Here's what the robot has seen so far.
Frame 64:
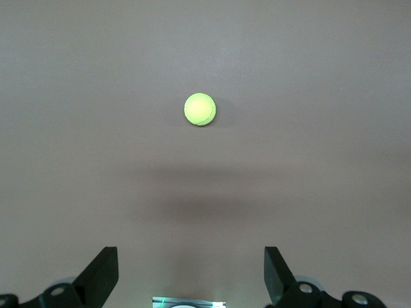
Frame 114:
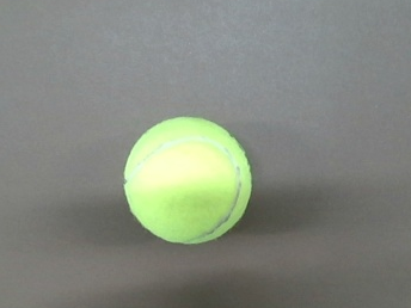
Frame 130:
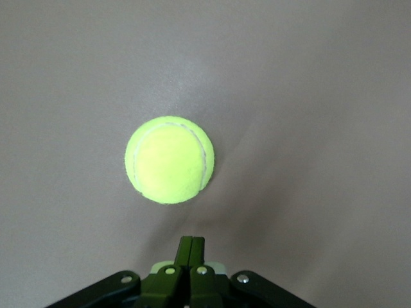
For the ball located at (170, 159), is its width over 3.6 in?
No

